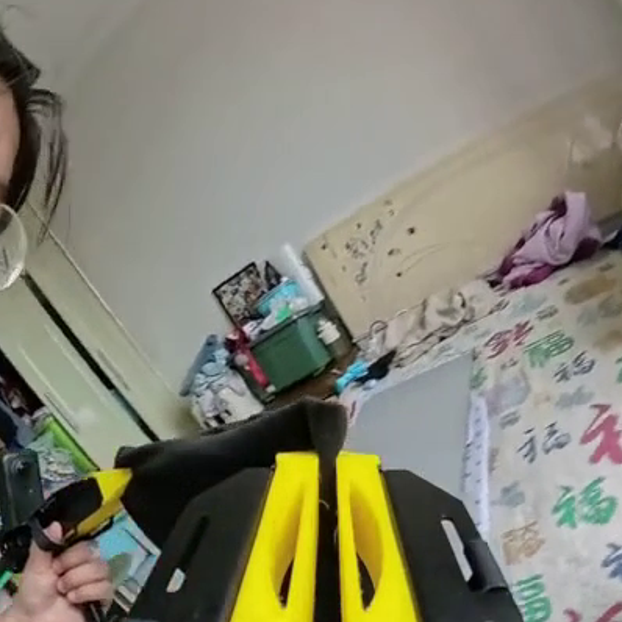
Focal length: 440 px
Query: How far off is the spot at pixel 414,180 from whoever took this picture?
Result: 2485 millimeters.
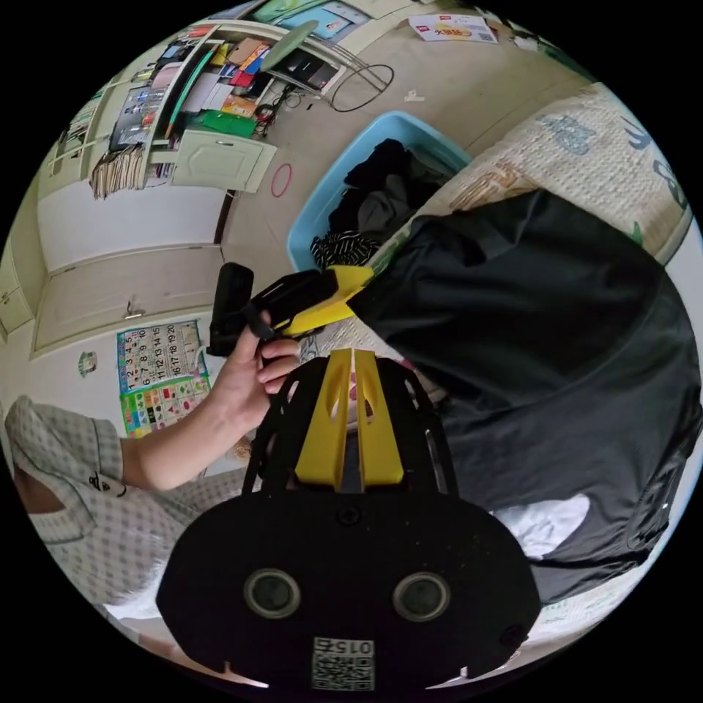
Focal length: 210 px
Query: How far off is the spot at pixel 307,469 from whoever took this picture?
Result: 62 millimeters.
